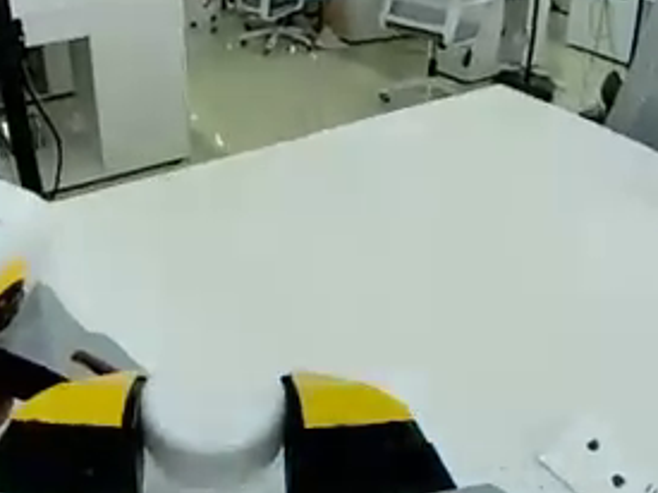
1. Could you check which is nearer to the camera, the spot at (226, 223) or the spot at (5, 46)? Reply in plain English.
The spot at (226, 223) is the nearer one.
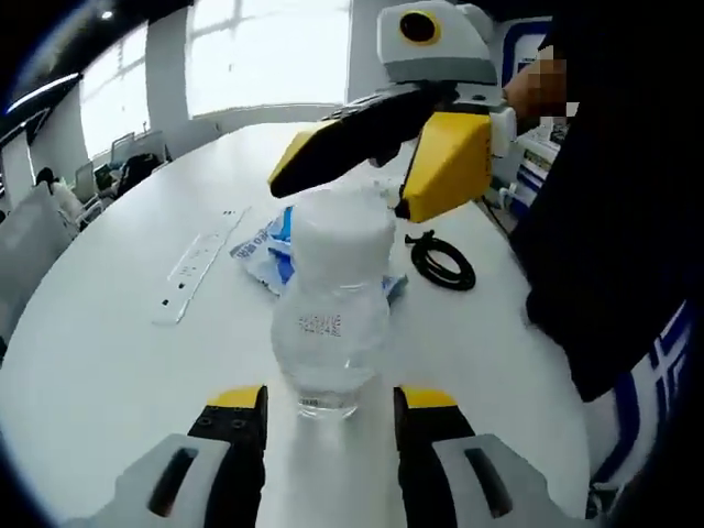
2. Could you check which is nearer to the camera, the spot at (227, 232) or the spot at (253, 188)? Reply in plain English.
The spot at (227, 232) is the nearer one.
